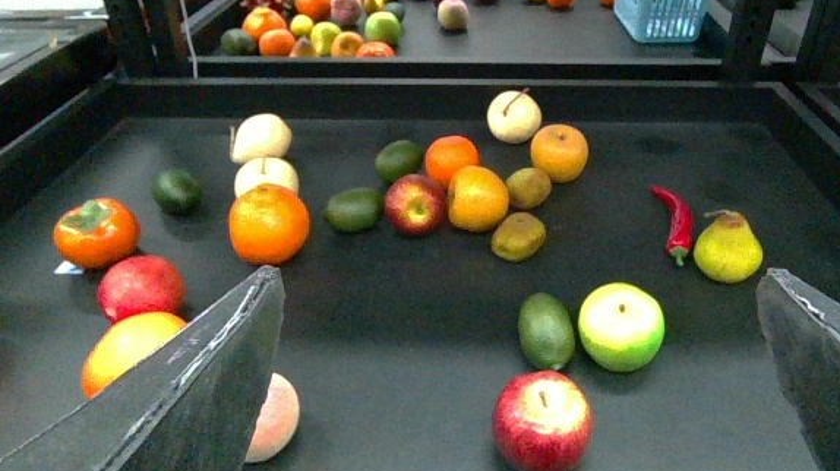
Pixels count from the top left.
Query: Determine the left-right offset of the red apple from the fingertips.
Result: 5.2 cm to the right
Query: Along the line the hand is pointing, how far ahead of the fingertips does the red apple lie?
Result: 22.5 cm
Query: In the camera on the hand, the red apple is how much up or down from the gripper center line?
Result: 35.3 cm down
